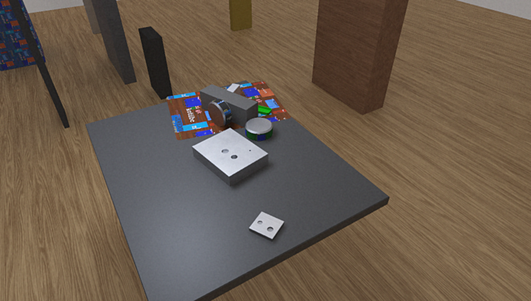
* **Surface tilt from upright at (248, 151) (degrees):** 90°
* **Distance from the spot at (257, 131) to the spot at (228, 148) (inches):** 5 inches
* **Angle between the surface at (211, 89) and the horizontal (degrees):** 0°
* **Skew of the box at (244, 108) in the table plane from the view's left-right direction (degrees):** 37°
